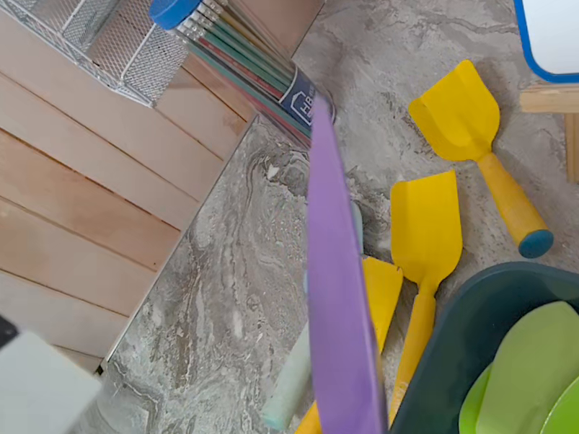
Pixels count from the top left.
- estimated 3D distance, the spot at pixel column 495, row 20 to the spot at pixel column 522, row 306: 301 mm
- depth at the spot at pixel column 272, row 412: 398 mm
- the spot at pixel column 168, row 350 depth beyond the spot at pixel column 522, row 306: 303 mm
